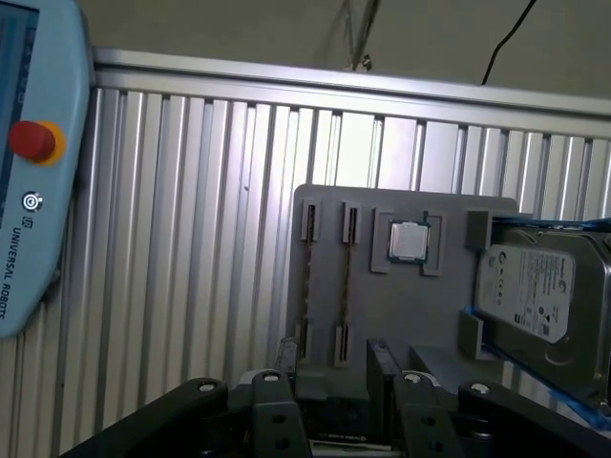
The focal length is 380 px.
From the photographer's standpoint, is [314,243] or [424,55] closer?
[314,243]

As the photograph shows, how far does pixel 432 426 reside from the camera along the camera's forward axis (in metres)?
0.084

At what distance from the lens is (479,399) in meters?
0.105

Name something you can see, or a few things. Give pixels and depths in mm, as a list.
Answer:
- teach pendant (29, 172): 310 mm
- grey fixture (419, 315): 348 mm
- ram (307, 286): 346 mm

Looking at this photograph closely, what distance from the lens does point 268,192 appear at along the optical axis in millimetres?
351

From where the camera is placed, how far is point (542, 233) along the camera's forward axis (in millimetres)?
256

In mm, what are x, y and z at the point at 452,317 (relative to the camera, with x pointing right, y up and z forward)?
(136, -78, 348)

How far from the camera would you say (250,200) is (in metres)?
0.351

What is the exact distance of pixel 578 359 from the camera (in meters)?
0.218

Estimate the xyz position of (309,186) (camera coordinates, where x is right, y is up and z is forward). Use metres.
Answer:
(0.003, 0.042, 0.344)

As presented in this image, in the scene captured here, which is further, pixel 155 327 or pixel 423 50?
pixel 423 50

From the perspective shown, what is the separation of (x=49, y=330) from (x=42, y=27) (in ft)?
0.878

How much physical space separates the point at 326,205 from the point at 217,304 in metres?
0.138

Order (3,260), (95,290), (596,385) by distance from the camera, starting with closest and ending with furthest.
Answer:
(596,385)
(3,260)
(95,290)

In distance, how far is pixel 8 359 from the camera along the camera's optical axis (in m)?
0.357

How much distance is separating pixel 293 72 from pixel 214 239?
17.1 cm

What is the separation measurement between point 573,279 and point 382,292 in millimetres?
155

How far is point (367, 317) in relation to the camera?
0.348 m
